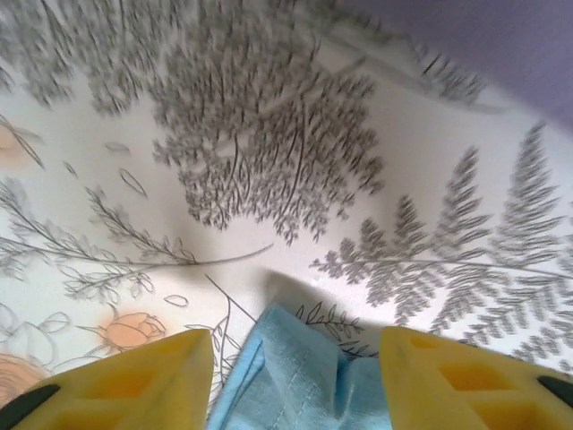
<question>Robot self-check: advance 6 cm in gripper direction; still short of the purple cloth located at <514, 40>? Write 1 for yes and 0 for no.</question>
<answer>0</answer>
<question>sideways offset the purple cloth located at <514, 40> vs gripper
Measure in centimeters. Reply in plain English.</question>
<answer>To line the gripper up with the purple cloth located at <514, 40>, it needs to move 5.2 cm right.</answer>
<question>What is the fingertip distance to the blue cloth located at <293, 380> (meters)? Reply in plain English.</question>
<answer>Measured at the fingertips, my distance to the blue cloth located at <293, 380> is 0.012 m.</answer>
